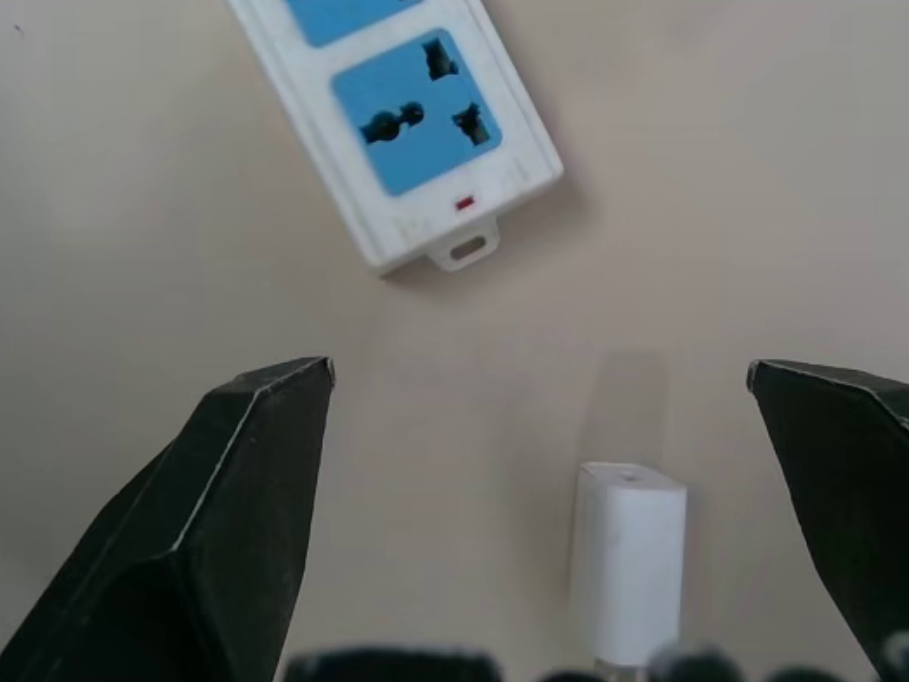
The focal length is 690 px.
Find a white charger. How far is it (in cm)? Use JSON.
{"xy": [630, 561], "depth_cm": 18.6}
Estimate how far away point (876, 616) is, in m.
0.074
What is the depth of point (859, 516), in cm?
7.7
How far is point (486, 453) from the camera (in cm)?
20.8
